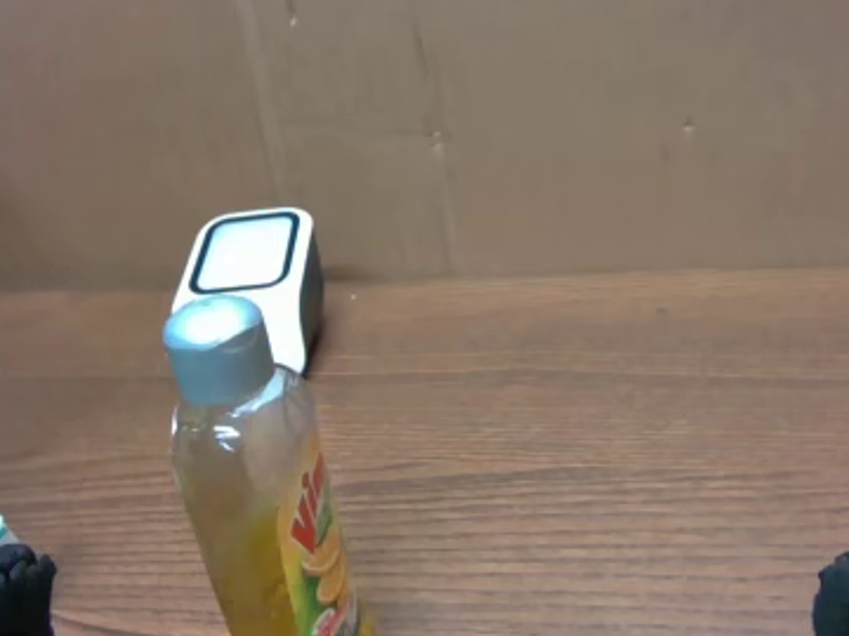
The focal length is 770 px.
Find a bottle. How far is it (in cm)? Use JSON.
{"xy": [248, 455], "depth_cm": 24.2}
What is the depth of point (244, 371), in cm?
23.7
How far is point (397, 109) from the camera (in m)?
0.607
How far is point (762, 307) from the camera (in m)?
0.537
